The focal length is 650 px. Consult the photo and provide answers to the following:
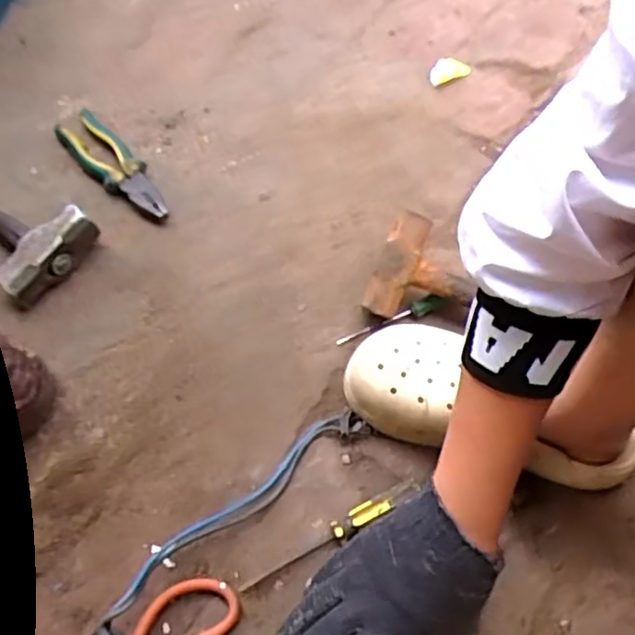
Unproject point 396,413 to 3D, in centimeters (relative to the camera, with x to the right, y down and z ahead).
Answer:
(6.8, 8.3, 56.4)

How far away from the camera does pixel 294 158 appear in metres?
0.76

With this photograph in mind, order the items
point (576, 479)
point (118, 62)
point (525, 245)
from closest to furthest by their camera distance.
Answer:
point (525, 245) < point (576, 479) < point (118, 62)

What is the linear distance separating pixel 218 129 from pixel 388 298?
12.54 inches

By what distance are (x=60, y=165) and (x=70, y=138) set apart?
3.5 cm

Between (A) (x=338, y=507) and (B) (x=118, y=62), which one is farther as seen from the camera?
(B) (x=118, y=62)

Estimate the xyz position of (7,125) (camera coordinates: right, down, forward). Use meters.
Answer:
(-0.376, -0.233, 0.791)

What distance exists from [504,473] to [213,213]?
0.45m

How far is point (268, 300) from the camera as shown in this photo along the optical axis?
0.66 meters

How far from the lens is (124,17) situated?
2.887 ft

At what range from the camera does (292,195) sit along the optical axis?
2.392ft

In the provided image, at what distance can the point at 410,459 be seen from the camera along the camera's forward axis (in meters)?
0.59

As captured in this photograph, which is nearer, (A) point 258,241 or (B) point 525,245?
(B) point 525,245

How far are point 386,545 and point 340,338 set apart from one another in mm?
234

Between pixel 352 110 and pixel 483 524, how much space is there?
543mm

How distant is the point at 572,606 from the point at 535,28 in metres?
0.69

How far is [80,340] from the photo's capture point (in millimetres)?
647

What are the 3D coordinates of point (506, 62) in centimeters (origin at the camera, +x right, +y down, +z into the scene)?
(23.8, -32.1, 81.9)

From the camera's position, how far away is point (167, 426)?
0.60 m

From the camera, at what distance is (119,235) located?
0.70 metres

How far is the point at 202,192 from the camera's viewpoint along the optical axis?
2.425 ft

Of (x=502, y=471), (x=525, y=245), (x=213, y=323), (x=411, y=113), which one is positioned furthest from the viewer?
(x=411, y=113)
